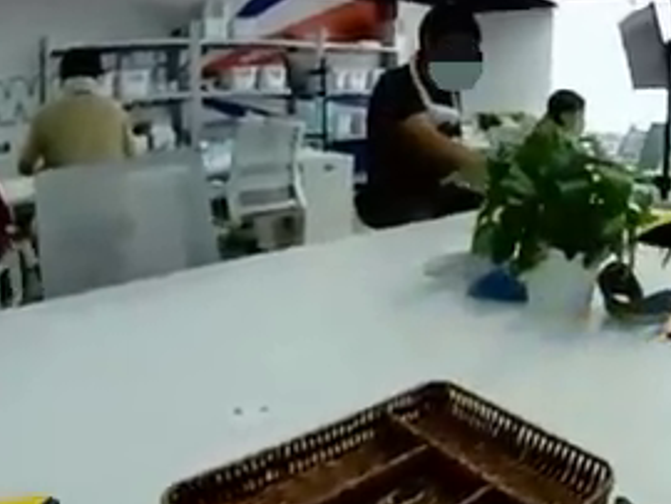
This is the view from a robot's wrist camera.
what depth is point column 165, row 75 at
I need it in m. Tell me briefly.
Somewhere near 5.036 metres.
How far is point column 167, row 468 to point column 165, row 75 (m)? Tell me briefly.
About 5.222 metres.
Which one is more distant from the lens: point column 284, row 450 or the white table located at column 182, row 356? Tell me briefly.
the white table located at column 182, row 356
